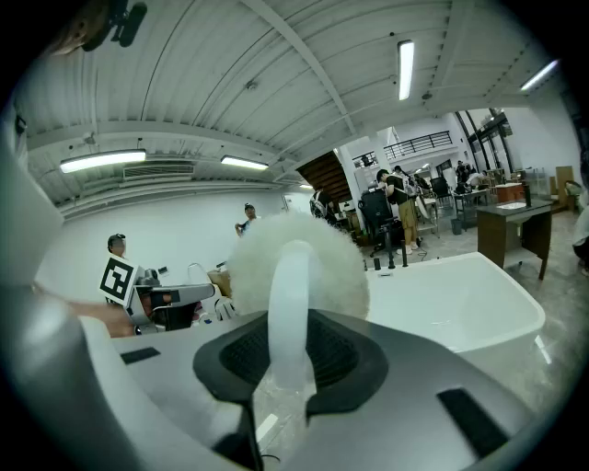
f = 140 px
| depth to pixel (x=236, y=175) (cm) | 336 |
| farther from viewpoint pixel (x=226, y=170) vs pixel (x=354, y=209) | pixel (x=354, y=209) |
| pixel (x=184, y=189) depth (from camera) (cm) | 228 |
